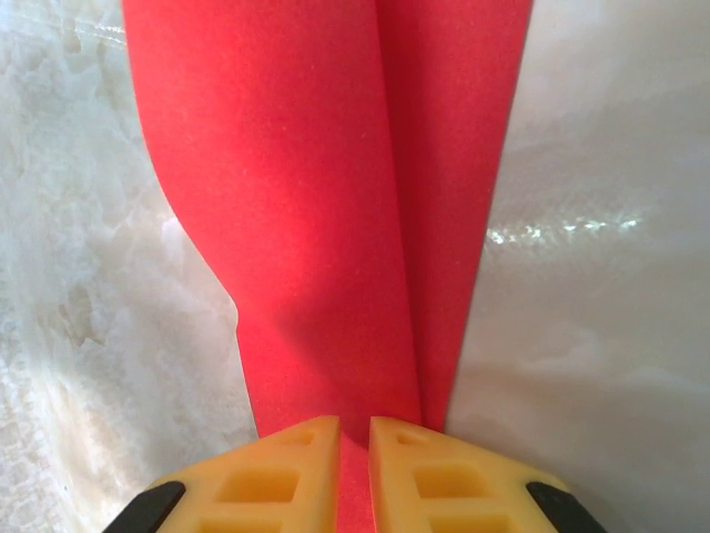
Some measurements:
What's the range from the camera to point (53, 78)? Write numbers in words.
Sixteen centimetres
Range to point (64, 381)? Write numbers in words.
Twenty-one centimetres
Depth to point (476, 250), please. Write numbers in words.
Seven centimetres
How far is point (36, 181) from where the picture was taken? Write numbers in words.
Nineteen centimetres
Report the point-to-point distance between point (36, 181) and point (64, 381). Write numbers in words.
Ten centimetres
